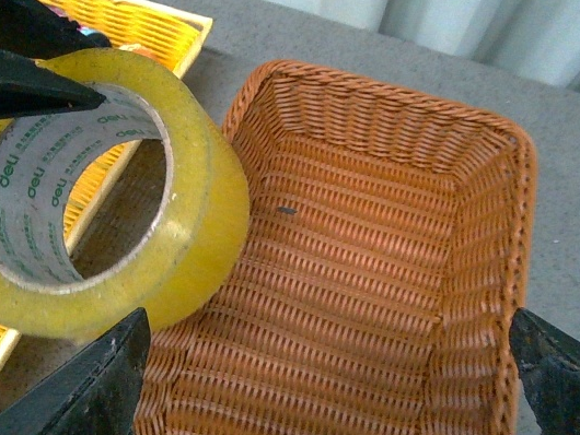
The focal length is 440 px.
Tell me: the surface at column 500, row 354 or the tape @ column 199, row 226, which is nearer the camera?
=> tape @ column 199, row 226
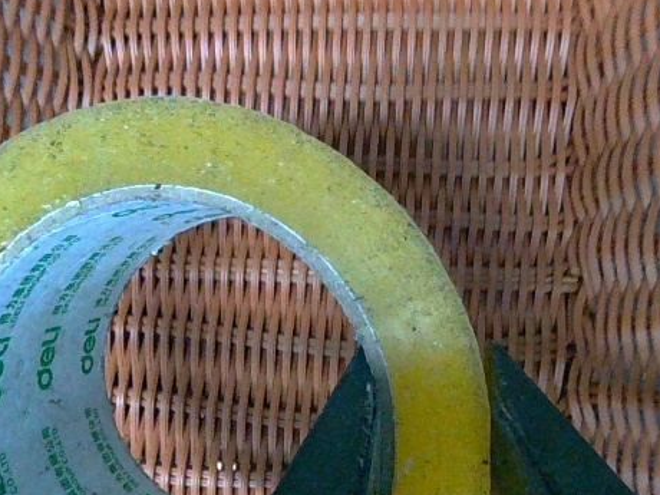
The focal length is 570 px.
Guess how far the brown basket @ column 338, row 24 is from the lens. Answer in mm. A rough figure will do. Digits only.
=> 195
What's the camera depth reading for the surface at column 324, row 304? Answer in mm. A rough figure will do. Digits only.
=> 187
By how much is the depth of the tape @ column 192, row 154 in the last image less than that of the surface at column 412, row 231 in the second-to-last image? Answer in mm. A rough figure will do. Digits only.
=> 281
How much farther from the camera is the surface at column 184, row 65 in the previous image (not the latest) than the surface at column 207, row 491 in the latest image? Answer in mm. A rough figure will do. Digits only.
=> 190
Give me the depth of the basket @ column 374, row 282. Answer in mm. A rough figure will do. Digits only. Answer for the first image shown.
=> 344
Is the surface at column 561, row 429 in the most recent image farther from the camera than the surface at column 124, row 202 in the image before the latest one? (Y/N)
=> N.
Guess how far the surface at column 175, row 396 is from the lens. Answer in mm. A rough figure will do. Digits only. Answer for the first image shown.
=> 295
